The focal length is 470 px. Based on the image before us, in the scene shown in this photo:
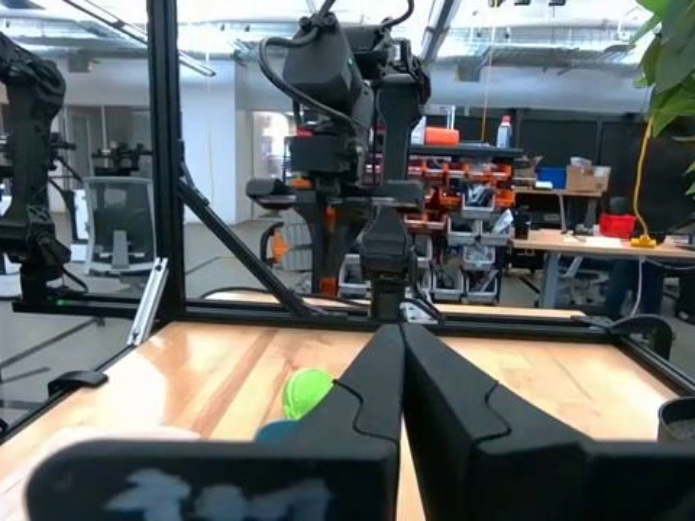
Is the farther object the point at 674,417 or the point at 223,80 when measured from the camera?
the point at 223,80

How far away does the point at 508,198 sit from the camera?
232.0cm

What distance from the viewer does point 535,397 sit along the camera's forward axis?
22.00 inches

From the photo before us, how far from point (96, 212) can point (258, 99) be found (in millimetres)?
2157

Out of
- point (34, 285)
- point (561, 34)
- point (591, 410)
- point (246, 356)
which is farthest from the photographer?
point (561, 34)

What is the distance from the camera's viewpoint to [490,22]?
176.18 inches

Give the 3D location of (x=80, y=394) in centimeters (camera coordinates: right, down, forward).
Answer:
(-30.5, 15.3, 53.5)

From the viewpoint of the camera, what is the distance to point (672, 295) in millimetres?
3554

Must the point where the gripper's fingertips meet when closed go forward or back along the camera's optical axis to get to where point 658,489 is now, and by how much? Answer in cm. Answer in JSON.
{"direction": "back", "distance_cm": 7.4}

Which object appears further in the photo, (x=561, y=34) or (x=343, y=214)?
(x=561, y=34)

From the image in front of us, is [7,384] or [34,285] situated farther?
[7,384]

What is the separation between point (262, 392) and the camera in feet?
1.816

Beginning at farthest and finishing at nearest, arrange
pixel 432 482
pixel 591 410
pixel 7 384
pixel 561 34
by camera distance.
pixel 561 34, pixel 7 384, pixel 591 410, pixel 432 482

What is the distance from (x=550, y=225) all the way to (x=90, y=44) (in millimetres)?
4625

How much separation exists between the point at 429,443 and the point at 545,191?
12.603 ft

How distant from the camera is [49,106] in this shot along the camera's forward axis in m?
0.782

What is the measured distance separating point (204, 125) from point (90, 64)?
1.241m

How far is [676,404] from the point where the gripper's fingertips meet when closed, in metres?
0.359

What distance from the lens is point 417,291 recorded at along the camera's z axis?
783 mm

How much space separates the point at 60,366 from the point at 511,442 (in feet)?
9.629

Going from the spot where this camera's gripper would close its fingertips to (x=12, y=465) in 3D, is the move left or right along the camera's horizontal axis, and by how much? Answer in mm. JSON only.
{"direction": "left", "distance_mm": 303}

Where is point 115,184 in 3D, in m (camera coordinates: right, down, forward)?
(-1.654, -0.540, 3.349)

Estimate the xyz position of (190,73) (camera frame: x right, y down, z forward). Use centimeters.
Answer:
(-160.9, -191.9, 481.8)

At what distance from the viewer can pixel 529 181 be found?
354.7 cm

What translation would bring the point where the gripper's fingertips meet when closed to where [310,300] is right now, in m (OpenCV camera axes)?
(-0.080, 0.055, 0.761)

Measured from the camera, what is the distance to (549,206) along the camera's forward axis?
377.2 cm

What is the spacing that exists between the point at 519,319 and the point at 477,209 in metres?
1.537
